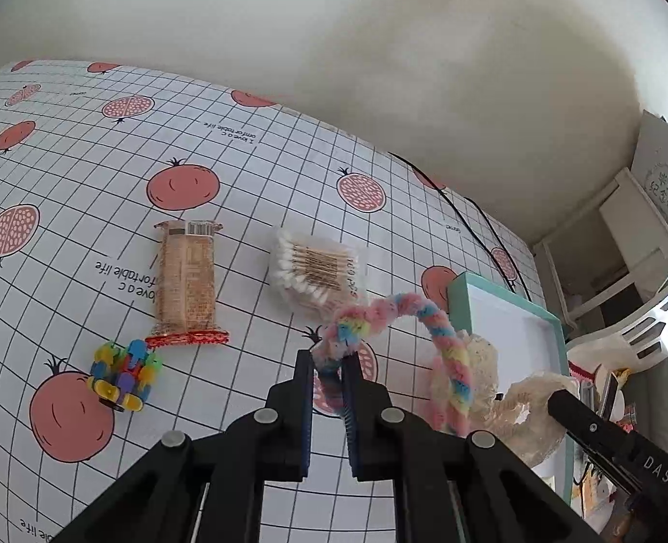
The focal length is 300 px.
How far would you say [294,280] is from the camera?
20.7 cm

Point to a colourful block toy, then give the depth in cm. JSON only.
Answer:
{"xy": [124, 374], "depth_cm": 12.4}

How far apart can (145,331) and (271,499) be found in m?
0.14

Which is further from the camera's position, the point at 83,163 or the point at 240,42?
the point at 240,42

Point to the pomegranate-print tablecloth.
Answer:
(59, 183)

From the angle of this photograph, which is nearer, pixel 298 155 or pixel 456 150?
pixel 298 155

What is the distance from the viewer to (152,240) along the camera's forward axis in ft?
0.68

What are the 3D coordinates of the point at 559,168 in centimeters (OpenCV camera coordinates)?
(44.2, -20.7, 43.2)

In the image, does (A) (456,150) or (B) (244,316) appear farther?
(A) (456,150)

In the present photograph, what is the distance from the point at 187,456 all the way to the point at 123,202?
0.24 m

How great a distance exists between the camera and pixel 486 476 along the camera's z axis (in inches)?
2.04

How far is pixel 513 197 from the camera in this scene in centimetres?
51.7

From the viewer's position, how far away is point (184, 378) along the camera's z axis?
0.17 m

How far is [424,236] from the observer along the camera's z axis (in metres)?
0.35

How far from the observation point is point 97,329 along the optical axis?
0.510ft

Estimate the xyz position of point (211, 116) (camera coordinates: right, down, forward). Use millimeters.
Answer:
(-151, -196, 313)

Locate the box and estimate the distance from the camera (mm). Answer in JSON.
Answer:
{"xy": [509, 309], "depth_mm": 342}

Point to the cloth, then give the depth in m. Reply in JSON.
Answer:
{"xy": [533, 405], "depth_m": 0.164}

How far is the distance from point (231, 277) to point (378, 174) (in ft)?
0.83

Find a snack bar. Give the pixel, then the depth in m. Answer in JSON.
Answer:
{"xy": [187, 285], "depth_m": 0.179}

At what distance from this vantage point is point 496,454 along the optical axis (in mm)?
59

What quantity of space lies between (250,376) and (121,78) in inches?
18.41
